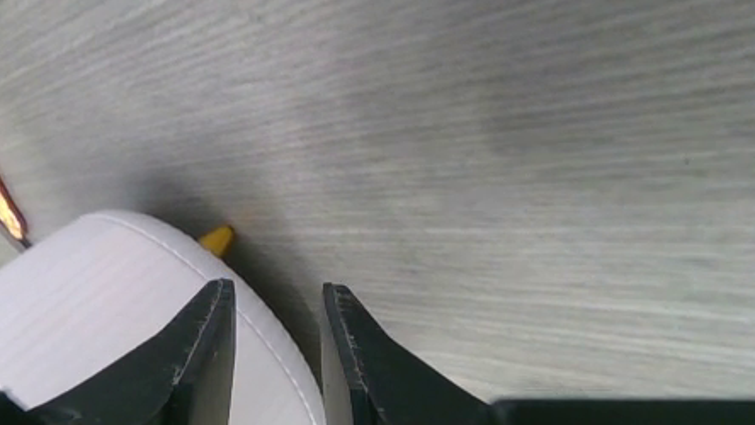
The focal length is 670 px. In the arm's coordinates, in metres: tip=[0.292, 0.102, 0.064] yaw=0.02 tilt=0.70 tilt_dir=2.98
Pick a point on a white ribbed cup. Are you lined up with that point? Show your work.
White ribbed cup: at (94, 289)
Going straight down, the gripper lands at: (400, 181)
Error right in the picture ≈ -0.074 m
Error up in the picture ≈ -0.052 m
Picture right, in the arm's axes = (cos(yaw), sin(yaw)) = (cos(0.02), sin(0.02)) = (1.000, 0.020)
Picture up, in the arm's axes = (-sin(yaw), cos(yaw)) = (-0.020, 1.000)
Move = error right × picture right + error up × picture up = -0.074 × (1.000, 0.020) + (-0.052) × (-0.020, 1.000) = (-0.073, -0.053) m
New position = tip + move = (0.292, 0.102) + (-0.073, -0.053) = (0.219, 0.049) m
Distance to move = √((-0.073)² + (-0.053)²) = 0.090 m
Lined up (within 0.02 m)? 0.090 ≥ 0.02, so no
